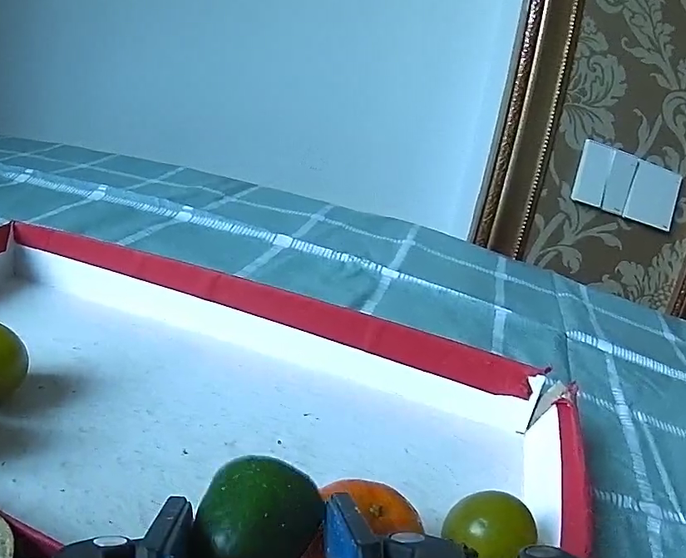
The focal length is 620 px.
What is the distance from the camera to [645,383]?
41.5 cm

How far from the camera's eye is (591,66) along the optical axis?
78.1 centimetres

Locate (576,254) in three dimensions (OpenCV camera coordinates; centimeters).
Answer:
(34.2, -4.4, 86.7)

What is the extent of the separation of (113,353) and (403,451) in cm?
14.5

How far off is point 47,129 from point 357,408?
2.620 feet

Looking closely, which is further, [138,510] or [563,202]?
[563,202]

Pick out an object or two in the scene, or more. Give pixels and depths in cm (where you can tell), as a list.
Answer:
- white floor (182, 399): 26.4 cm
- round orange fruit (378, 508)
- small green tomato-like fruit (488, 527): 18.8 cm

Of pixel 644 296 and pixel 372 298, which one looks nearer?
pixel 372 298

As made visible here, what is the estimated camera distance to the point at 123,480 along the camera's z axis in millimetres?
207

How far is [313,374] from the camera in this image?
305mm

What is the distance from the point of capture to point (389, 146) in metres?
0.891

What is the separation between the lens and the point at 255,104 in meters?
0.869

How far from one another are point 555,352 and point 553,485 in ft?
0.652

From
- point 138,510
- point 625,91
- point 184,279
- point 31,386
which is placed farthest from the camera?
point 625,91

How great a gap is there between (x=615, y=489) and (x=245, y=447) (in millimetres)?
185

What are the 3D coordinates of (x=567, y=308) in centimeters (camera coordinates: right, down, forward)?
(19.7, 2.2, 52.2)

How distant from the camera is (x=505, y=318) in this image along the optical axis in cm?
46.4

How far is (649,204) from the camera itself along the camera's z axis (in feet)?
2.762
